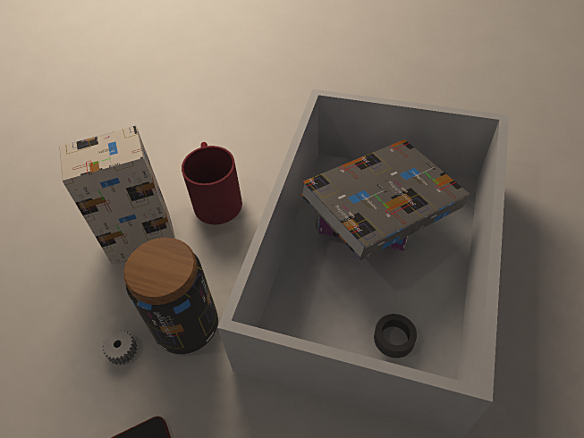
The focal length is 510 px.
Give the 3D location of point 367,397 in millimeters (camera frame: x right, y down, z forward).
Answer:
(78, 187, 543)

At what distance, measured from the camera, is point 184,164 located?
2.293 ft

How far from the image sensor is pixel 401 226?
23.69 inches

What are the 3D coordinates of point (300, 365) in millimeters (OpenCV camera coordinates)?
(9, 149, 526)

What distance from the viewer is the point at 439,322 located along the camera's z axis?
0.63 meters

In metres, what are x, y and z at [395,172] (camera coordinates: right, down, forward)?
(0.132, -0.059, 0.663)

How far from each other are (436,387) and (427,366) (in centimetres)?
13.4

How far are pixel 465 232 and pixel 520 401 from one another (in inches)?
8.89

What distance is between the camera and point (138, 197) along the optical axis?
62.5cm

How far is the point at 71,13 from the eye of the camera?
3.658ft

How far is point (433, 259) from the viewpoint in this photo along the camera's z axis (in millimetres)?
688

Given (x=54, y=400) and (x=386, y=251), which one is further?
(x=386, y=251)

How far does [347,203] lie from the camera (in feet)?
2.02

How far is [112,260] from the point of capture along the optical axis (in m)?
0.70

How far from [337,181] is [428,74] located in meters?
0.40

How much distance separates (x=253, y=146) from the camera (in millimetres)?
835

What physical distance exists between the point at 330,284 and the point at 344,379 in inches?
6.60

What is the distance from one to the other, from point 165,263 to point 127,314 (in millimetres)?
164

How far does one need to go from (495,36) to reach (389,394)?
0.75 metres

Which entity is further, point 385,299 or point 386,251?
point 386,251
